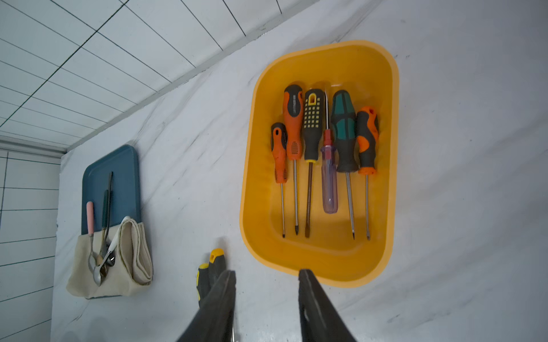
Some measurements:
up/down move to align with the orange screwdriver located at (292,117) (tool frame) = 30 mm up
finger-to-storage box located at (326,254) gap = 178 mm
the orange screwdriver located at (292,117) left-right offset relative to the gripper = 34 mm right
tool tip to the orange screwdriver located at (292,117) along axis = 207 mm
